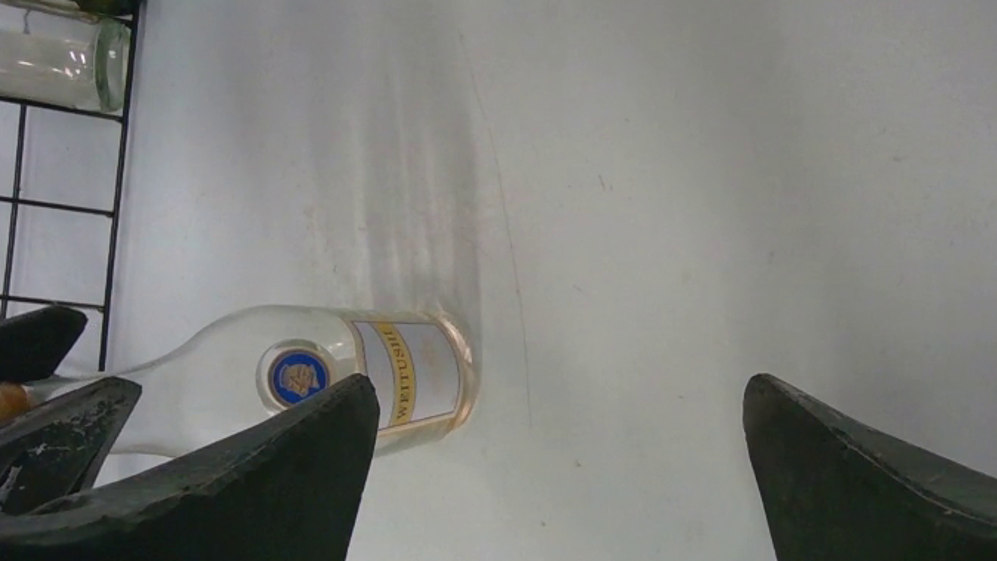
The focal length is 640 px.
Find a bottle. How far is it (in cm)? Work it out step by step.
Position in the image: (39, 55)
Endpoints: (14, 95), (31, 9)
Size in the image = sqrt((31 - 14)**2 + (95 - 9)**2) = 88 px
True size ~ 7.3 cm
Distance = focal length * true size / size in the image = 640 * 7.3 / 88 = 53.1 cm
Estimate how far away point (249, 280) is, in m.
0.510
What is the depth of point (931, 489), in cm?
7.9
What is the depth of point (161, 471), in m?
0.088
